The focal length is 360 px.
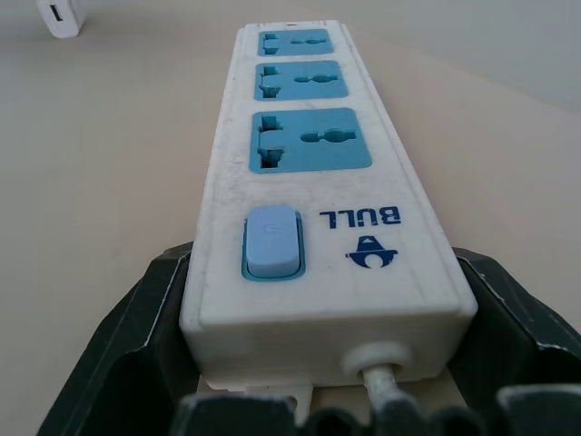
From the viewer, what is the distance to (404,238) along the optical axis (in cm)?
7.3

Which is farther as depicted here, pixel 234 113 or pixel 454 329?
pixel 234 113

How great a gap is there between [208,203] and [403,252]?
4.4 centimetres

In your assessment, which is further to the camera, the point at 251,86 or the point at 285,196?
the point at 251,86

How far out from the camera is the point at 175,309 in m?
0.07

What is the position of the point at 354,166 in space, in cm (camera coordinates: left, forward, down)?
(-1.7, 9.0, -1.3)

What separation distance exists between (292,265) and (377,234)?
0.02 meters

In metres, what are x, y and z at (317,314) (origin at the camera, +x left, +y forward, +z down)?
(-0.006, 0.063, 0.017)

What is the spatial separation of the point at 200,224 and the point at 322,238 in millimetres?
27

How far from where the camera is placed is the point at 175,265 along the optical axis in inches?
2.96

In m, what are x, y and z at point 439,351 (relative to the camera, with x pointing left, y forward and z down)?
(-0.031, 0.071, 0.027)

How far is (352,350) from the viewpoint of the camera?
0.226 feet

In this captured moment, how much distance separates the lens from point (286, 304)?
0.06 meters

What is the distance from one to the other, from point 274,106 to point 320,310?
7.3 centimetres

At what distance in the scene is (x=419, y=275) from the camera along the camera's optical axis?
67 millimetres

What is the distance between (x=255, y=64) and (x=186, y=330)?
0.362 ft

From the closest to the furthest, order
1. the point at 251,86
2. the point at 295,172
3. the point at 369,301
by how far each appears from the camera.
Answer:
the point at 369,301, the point at 295,172, the point at 251,86

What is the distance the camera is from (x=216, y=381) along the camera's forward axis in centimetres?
7.5

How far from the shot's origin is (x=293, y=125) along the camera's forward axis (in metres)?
0.10

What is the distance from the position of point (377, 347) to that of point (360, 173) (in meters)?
0.04

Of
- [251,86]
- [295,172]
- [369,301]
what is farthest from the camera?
[251,86]

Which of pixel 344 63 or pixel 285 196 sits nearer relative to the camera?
pixel 285 196

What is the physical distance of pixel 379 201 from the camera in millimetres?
81
